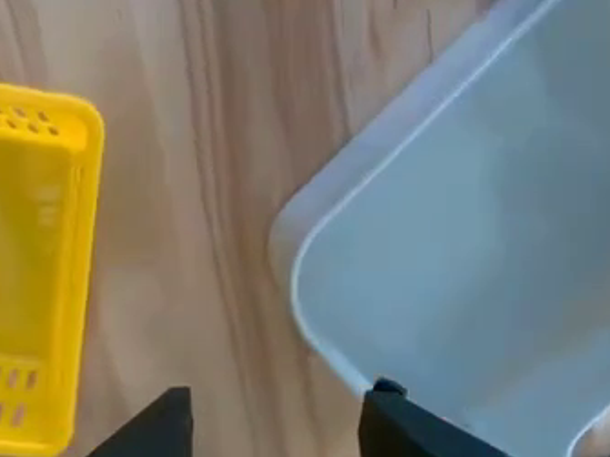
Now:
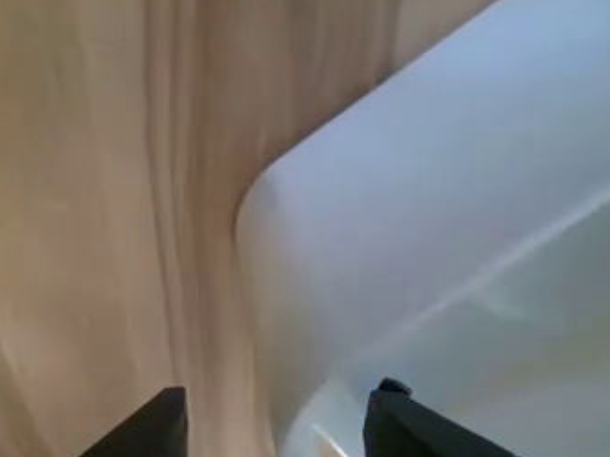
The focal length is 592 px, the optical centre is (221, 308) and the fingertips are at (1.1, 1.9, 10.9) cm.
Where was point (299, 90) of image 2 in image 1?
[292, 153]
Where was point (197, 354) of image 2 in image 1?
[255, 364]
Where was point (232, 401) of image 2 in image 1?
[289, 415]
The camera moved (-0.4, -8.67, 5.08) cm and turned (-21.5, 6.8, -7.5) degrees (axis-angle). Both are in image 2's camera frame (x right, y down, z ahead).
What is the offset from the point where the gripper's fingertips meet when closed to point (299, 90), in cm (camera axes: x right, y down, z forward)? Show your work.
In image 1: (292, 153)
Lens distortion: small
Corrected for the turn = (292, 153) rotated by (21.5, -6.8, 7.5) degrees = (267, -112)
Parallax in y = -112 - 90 = -202 px
Pixels from centre = -112 - 308 = -420 px
Depth = (focal length * move down - pixels from centre * move ahead) / parallax = (592 * (-8.67) - (-420) * 5.08) / (-202) = (-5132.64 - (-2133.6)) / (-202) = -2999.04 / (-202) = 14.8 cm
Right of the camera = (x - centre x) * depth / focal length = (299 - 221) * 14.8 / 592 = 2.0 cm
Down from the camera = (y - centre y) * depth / focal length = (90 - 308) * 14.8 / 592 = -5.5 cm
Offset = (right, down, depth) - fingertips = (2.0, -5.5, 14.8) - (1.1, 1.9, 10.9) = (0.9, -7.4, 3.9) cm
Would closing now pinch that exact spot? no
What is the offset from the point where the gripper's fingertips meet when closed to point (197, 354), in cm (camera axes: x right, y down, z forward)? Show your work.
In image 1: (255, 364)
Lens distortion: small
Corrected for the turn = (255, 364) rotated by (21.5, -6.8, 7.5) degrees = (191, 137)
Parallax in y = 137 - 354 = -217 px
Pixels from centre = 137 - 308 = -171 px
Depth = (focal length * move down - pixels from centre * move ahead) / parallax = (592 * (-8.67) - (-171) * 5.08) / (-217) = (-5132.64 - (-868.68)) / (-217) = -4263.96 / (-217) = 19.6 cm
Right of the camera = (x - centre x) * depth / focal length = (197 - 221) * 19.6 / 592 = -0.8 cm
Down from the camera = (y - centre y) * depth / focal length = (354 - 308) * 19.6 / 592 = 1.5 cm
Offset = (right, down, depth) - fingertips = (-0.8, 1.5, 19.6) - (1.1, 1.9, 10.9) = (-1.9, -0.4, 8.7) cm
Would closing now pinch that exact spot? no
